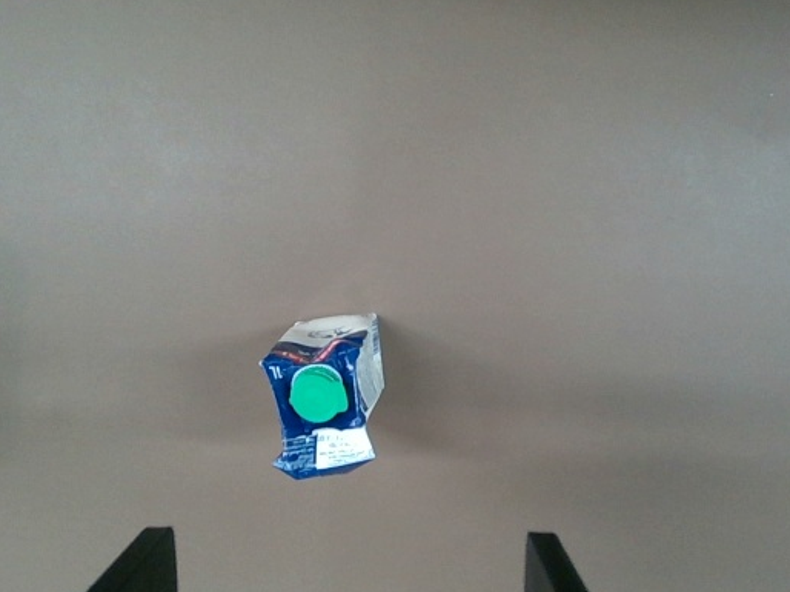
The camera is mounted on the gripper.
[request] How far forward of the tool tip is the green cap, along the tool axis in mm?
[reply] 185 millimeters
[request] Is the green cap sitting left or right of the fingertips?
[reply] Left
